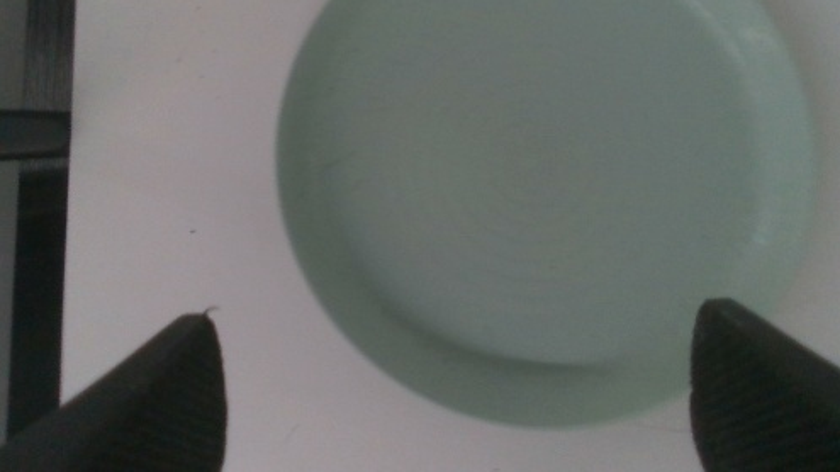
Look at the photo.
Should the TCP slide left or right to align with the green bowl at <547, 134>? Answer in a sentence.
In the photo, the green bowl at <547, 134> is found to the right of the gripper.

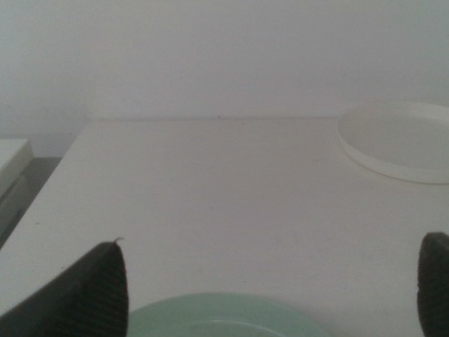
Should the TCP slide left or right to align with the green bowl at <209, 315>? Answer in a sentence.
In the photo, the green bowl at <209, 315> is found to the left of the gripper.

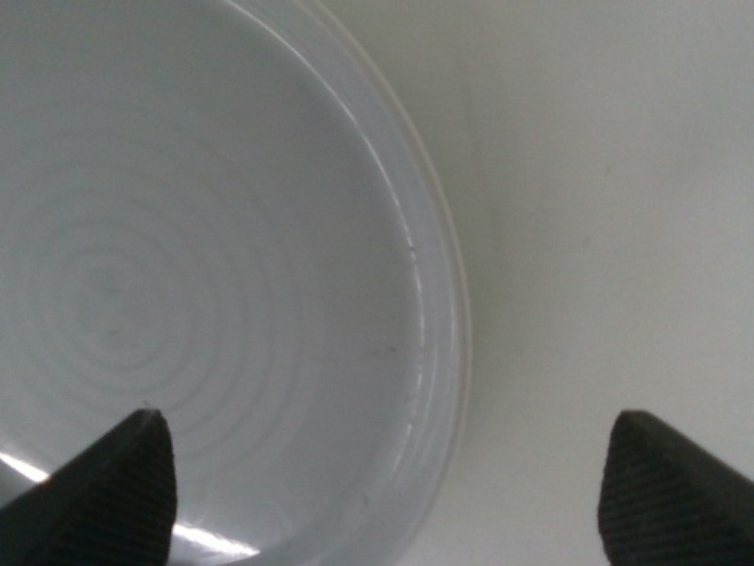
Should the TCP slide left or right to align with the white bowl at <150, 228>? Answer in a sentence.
In the photo, the white bowl at <150, 228> is found to the left of the gripper.

